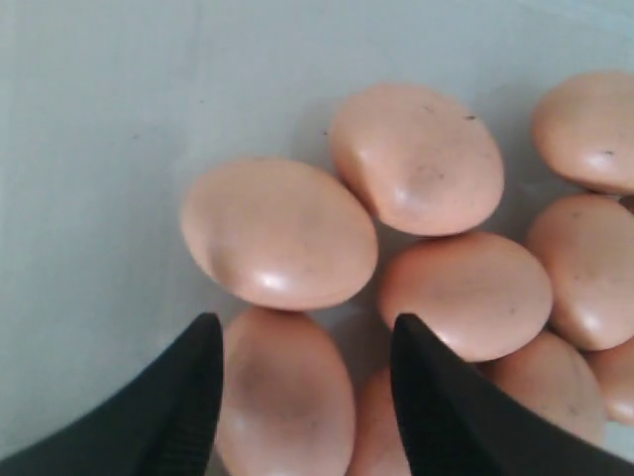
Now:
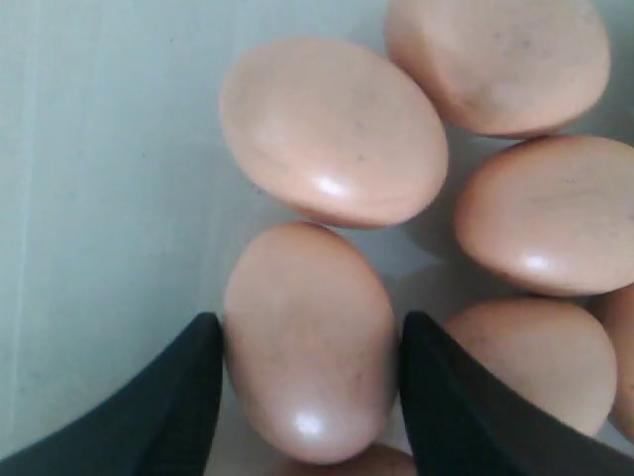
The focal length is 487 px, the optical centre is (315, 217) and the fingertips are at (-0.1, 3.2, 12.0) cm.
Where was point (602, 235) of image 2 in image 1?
[493, 317]
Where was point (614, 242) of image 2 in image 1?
[501, 322]
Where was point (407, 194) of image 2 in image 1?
[345, 287]
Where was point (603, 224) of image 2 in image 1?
[494, 309]
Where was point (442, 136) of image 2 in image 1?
[373, 235]
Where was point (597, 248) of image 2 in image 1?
[489, 327]
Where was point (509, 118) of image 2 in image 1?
[426, 225]
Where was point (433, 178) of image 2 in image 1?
[366, 272]
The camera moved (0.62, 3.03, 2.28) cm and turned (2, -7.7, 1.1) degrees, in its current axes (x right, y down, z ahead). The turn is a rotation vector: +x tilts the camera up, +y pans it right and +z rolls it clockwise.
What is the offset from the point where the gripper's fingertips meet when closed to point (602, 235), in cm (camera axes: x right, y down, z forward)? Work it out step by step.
Match in image 1: (493, 317)
Lens distortion: small
With the camera's turn undone = (493, 317) rotated by (-2, 7.7, -1.1) degrees = (576, 337)
Parallax in y = 337 - 235 = 102 px
Pixels from centre = 337 - 217 = 120 px
Depth = (focal length * move down - pixels from centre * move ahead) / parallax = (487 * 3.03 - 120 * 2.28) / 102 = (1475.61 - 273.6) / 102 = 1202.01 / 102 = 11.8 cm
Right of the camera = (x - centre x) * depth / focal length = (602 - 315) * 11.8 / 487 = 7.0 cm
Down from the camera = (y - centre y) * depth / focal length = (235 - 217) * 11.8 / 487 = 0.4 cm
Offset = (right, down, depth) - fingertips = (7.0, 0.4, 11.8) - (-0.1, 3.2, 12.0) = (7.1, -2.8, -0.2) cm
Between the fingers? no
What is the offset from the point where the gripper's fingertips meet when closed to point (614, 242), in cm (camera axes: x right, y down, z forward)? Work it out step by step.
Match in image 1: (501, 322)
Lens distortion: small
With the camera's turn undone = (501, 322) rotated by (-2, 7.7, -1.1) degrees = (585, 343)
Parallax in y = 343 - 242 = 101 px
Pixels from centre = 343 - 217 = 126 px
Depth = (focal length * move down - pixels from centre * move ahead) / parallax = (487 * 3.03 - 126 * 2.28) / 101 = (1475.61 - 287.28) / 101 = 1188.33 / 101 = 11.8 cm
Right of the camera = (x - centre x) * depth / focal length = (614 - 315) * 11.8 / 487 = 7.2 cm
Down from the camera = (y - centre y) * depth / focal length = (242 - 217) * 11.8 / 487 = 0.6 cm
Offset = (right, down, depth) - fingertips = (7.2, 0.6, 11.8) - (-0.1, 3.2, 12.0) = (7.3, -2.6, -0.2) cm
Between the fingers? no
